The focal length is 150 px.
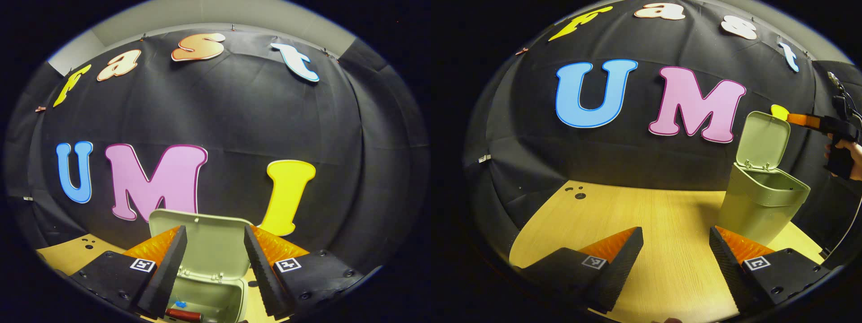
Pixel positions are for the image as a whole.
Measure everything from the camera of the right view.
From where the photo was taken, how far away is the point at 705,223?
0.45 metres

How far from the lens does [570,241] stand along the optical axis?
33.9 centimetres

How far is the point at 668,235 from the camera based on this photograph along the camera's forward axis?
40.1cm

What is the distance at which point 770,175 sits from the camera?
1.171 ft

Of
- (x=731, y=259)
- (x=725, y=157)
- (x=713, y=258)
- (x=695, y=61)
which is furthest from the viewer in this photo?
(x=725, y=157)

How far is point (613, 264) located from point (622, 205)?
510mm

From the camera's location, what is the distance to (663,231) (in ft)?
1.39

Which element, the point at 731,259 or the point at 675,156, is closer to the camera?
the point at 731,259

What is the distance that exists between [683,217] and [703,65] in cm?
66.6

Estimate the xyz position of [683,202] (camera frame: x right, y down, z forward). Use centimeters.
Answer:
(16.1, 20.5, 59.4)

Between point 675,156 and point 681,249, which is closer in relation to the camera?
point 681,249

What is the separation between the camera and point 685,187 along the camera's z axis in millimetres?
637

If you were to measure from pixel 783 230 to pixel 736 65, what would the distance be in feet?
2.62

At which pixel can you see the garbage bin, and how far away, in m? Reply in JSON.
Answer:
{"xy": [761, 202], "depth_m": 0.220}

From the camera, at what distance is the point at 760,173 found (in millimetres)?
365

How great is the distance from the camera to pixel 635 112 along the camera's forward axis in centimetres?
47.9

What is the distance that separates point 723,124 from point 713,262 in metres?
0.54

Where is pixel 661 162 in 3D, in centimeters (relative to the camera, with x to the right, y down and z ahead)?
(6.2, 0.3, 58.1)
